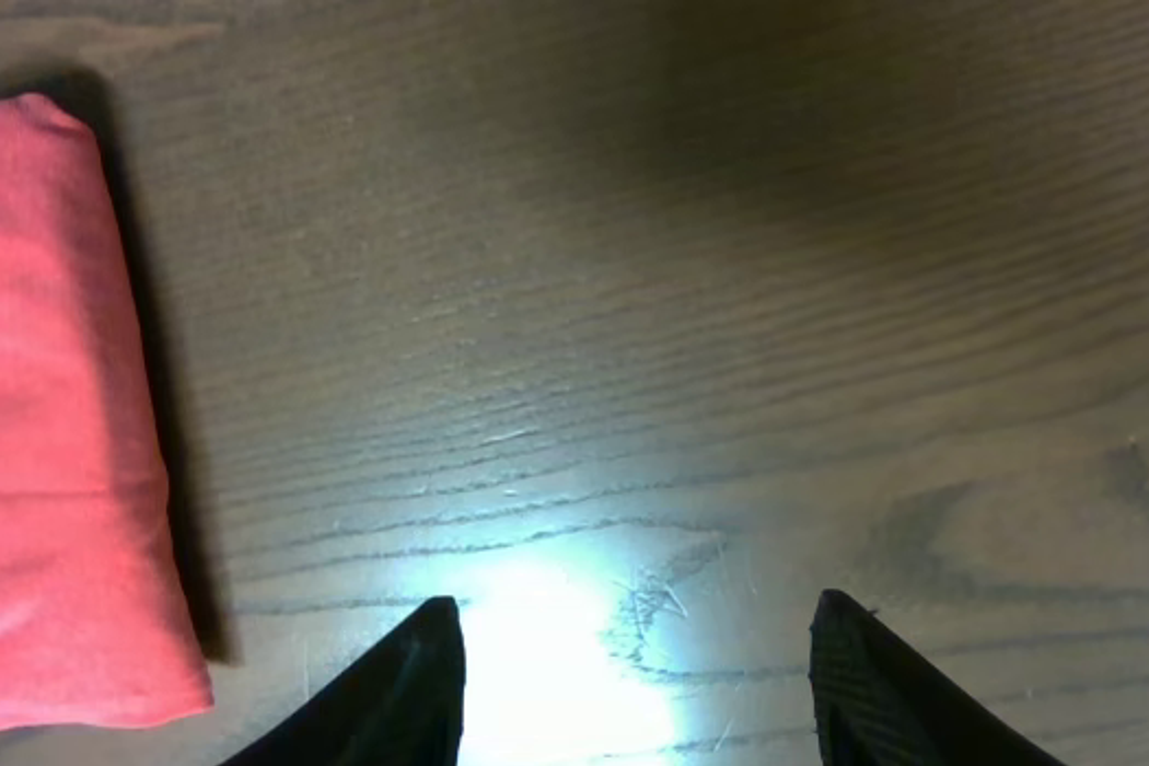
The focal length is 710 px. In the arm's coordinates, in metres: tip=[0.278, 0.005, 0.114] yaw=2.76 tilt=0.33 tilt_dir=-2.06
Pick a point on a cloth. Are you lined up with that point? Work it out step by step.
Cloth: at (66, 644)
Where the gripper would land: (619, 464)
Gap right in the picture ≈ -0.160 m
Gap up in the picture ≈ -0.050 m
Picture right, in the arm's axes = (cos(yaw), sin(yaw)) = (cos(2.76), sin(2.76)) = (-0.928, 0.372)
Picture up, in the arm's axes = (-sin(yaw), cos(yaw)) = (-0.372, -0.928)
Move = gap right × picture right + gap up × picture up = -0.160 × (-0.928, 0.372) + (-0.050) × (-0.372, -0.928) = (0.167, -0.013) m
New position = tip + move = (0.278, 0.005) + (0.167, -0.013) = (0.445, -0.008) m
Length of the move = √(0.167² + (-0.013)²) = 0.168 m
Lined up (within 0.02 m)? 0.168 ≥ 0.02, so no
